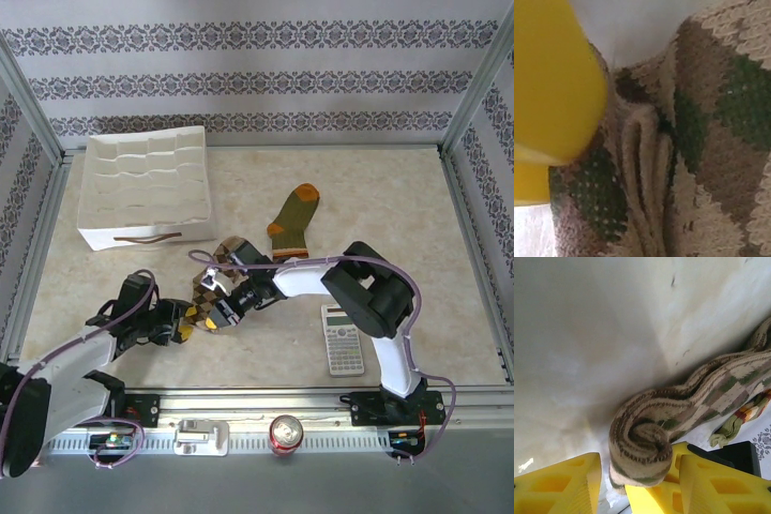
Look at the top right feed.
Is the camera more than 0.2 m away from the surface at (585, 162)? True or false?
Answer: False
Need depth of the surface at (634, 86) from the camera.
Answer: Somewhere near 0.11 m.
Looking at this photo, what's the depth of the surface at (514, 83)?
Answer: Approximately 0.06 m.
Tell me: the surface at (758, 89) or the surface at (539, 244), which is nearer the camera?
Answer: It's the surface at (758, 89).
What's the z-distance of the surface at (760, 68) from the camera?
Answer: Around 0.08 m.
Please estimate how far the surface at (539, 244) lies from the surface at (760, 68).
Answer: ~0.08 m
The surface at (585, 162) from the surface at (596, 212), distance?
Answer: approx 0.01 m
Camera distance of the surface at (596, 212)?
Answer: Approximately 0.08 m.
